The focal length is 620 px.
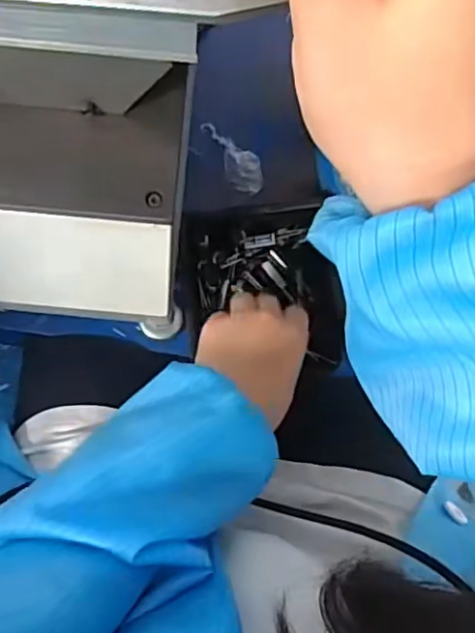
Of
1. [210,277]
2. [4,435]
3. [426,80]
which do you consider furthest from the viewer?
[210,277]

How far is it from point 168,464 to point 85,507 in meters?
0.049

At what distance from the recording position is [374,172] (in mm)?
200

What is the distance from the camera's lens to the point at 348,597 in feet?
0.915

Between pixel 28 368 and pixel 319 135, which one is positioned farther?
pixel 28 368

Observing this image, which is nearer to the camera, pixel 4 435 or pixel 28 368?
pixel 4 435

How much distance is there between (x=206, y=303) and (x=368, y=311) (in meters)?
0.315

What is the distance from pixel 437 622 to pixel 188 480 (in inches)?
5.20

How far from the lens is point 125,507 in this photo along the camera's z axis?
0.286m

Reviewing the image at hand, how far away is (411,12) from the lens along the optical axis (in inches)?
7.01

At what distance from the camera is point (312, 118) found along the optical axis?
0.670 ft

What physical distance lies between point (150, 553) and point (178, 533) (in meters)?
0.020

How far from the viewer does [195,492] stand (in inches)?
12.30

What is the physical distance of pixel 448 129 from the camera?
0.188 metres

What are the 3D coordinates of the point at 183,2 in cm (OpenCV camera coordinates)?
(-2.0, -10.5, 22.5)

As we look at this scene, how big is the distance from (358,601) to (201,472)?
0.099 m

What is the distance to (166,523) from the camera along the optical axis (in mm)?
295

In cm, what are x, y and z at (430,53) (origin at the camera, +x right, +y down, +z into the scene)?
(5.0, -6.8, 17.9)

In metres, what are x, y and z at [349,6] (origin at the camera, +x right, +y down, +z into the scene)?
(0.029, -0.083, 0.184)

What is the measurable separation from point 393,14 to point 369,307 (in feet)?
0.266

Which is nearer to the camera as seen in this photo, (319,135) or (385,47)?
(385,47)

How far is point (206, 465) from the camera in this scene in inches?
12.57

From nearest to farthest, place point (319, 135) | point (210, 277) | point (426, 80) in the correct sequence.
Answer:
point (426, 80)
point (319, 135)
point (210, 277)
